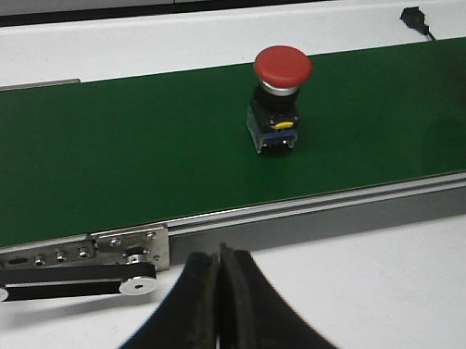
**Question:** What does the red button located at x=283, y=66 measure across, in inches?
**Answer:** Something like 1.5 inches.

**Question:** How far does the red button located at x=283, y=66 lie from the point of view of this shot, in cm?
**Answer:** Estimated at 29.6 centimeters.

